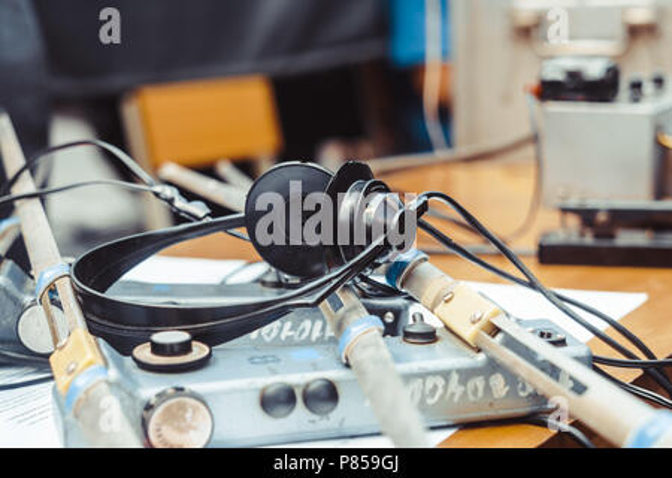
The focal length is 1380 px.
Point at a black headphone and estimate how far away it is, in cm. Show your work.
Pixel: (280, 257)
Endpoints: (85, 314), (402, 206)
Size in pixels = √((402 - 85)² + (314 - 206)²) = 335 px
Physical size ≈ 17.4 cm
Depth = focal length · physical size / size in pixels = 1380 · 17.4 / 335 = 71.7 cm
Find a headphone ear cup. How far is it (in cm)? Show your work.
Pixel: (285, 217)
Endpoints: (284, 163), (288, 274)
Size in pixels = √((288 - 284)² + (274 - 163)²) = 111 px
Physical size ≈ 6.0 cm
Depth = focal length · physical size / size in pixels = 1380 · 6.0 / 111 = 74.6 cm
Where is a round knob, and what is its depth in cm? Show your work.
Pixel: (170, 353)
Endpoints: (132, 354), (211, 351)
Size in pixels = √((211 - 132)² + (354 - 351)²) = 79 px
Physical size ≈ 3.9 cm
Depth = focal length · physical size / size in pixels = 1380 · 3.9 / 79 = 68.1 cm
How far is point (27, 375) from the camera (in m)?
0.79
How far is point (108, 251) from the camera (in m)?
0.80
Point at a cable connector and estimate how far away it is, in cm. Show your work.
Pixel: (181, 202)
Endpoints: (153, 187), (206, 217)
Size in pixels = √((206 - 153)² + (217 - 187)²) = 61 px
Physical size ≈ 3.9 cm
Depth = focal length · physical size / size in pixels = 1380 · 3.9 / 61 = 88.2 cm
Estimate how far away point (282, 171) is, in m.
0.75
